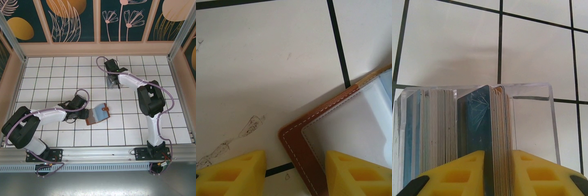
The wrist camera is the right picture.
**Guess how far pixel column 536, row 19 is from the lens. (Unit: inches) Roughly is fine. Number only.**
8

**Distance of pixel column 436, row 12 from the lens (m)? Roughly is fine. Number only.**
0.17

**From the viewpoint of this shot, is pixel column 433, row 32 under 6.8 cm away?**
Nope

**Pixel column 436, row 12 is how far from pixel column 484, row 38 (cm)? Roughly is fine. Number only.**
6

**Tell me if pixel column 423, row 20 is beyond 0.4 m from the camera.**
Nope

